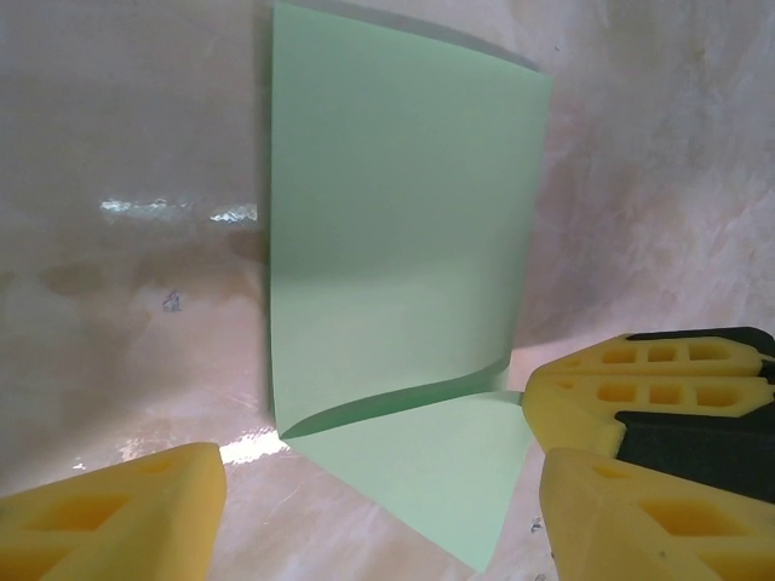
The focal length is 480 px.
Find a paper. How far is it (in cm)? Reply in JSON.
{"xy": [407, 136], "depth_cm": 13.2}
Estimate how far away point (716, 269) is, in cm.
28.9
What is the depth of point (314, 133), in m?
0.12
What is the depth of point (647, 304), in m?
0.24
